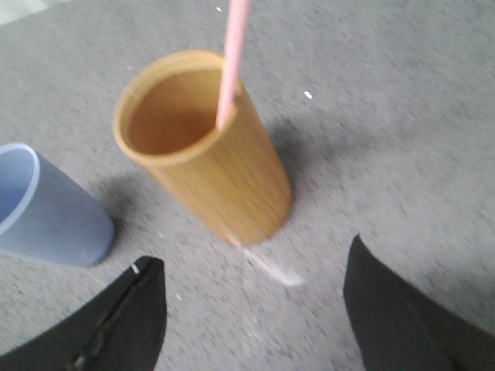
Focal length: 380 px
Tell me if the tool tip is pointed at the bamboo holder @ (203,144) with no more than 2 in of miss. Yes
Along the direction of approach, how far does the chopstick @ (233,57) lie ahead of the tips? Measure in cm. The chopstick @ (233,57) is 9.3 cm ahead.
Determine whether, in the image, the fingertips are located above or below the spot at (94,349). The fingertips appear above the spot at (94,349) in the image.
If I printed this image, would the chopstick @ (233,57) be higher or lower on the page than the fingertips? The chopstick @ (233,57) is higher in the image.
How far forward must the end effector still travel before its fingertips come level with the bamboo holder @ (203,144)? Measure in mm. 96 mm or so.
